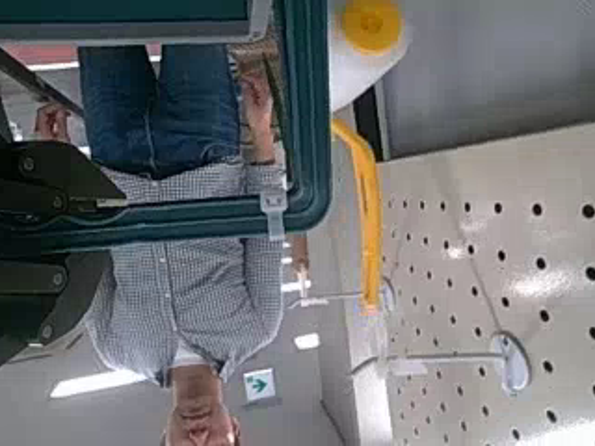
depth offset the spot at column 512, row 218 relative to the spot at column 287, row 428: -2.783 metres.
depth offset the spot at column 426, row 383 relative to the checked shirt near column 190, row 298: -0.541 metres.
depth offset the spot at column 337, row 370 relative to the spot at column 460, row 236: 2.368 metres.
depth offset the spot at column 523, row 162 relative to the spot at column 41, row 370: -3.449 metres.
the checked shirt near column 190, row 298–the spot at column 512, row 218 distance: 0.783 metres.
